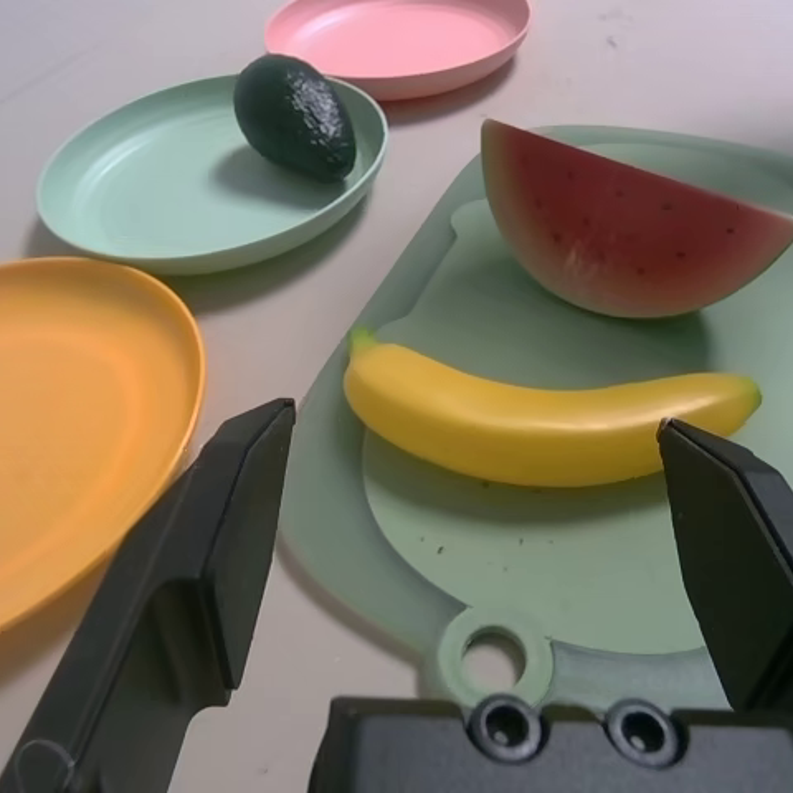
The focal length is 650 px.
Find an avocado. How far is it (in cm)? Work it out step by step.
Position in the image: (293, 116)
Endpoints: (258, 60), (329, 182)
Apparent size = sqrt((329 - 258)^2 + (182 - 60)^2) = 141 px
True size: about 7.5 cm
Depth = focal length * true size / apparent size = 650 * 7.5 / 141 = 34.6 cm
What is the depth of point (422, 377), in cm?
22.1
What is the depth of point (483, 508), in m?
0.217
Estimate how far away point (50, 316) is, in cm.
29.5
